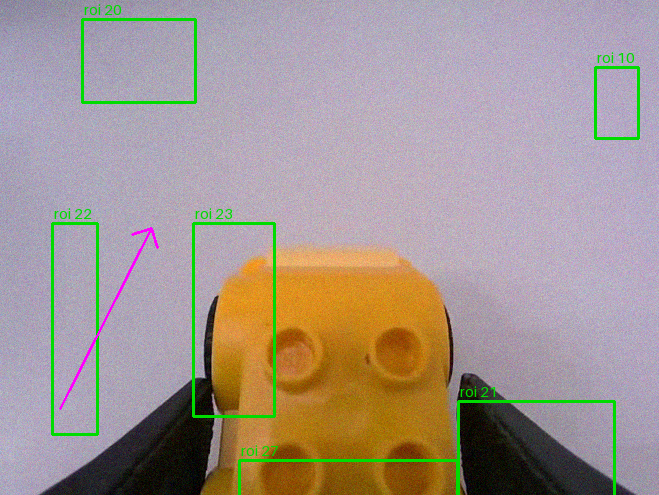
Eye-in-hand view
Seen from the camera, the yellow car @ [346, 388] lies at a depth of 6.9 centimetres.
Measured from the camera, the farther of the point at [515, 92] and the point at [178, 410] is the point at [515, 92].
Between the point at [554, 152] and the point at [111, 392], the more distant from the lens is the point at [554, 152].
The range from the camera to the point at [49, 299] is 14.4 centimetres.
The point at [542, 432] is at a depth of 6.6 centimetres.
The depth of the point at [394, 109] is 17.2 centimetres.
